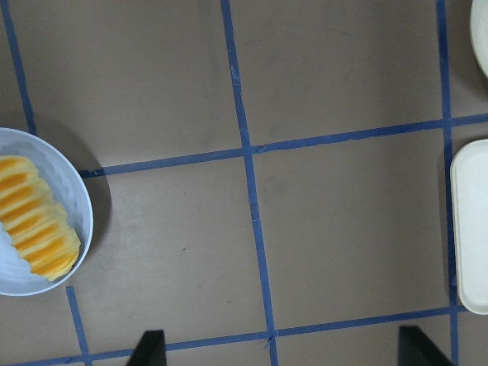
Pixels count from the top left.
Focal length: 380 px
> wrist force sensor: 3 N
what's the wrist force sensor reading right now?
3 N
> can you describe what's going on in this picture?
it's a view looking down at a flat surface marked with a grid of blue lines. on the left there's a pale round dish with a ridged yellow-orange item in it, and on the right edge there are white objects that are partly cut off. two dark shapes poke in at the bottom, probably the gripper's fingers.
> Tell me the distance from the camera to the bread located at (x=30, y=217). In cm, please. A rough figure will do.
42
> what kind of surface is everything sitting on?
it's a flat greyish-brown surface with blue grid lines across it.
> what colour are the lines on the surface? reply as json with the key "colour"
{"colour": "blue"}
